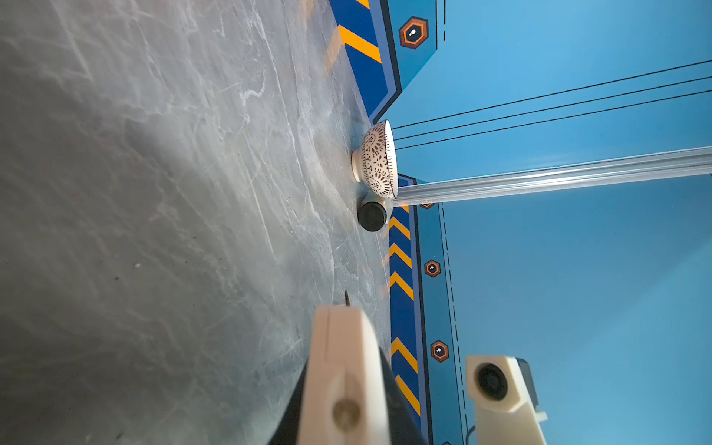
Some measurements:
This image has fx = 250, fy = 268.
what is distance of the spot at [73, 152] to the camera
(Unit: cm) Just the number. 8.2
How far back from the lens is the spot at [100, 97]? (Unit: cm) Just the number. 9.1
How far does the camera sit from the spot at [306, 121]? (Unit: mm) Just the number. 251
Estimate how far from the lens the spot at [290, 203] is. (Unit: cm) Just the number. 20.8
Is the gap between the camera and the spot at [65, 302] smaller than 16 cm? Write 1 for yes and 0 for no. 1
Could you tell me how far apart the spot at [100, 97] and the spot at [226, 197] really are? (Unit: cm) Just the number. 6.4
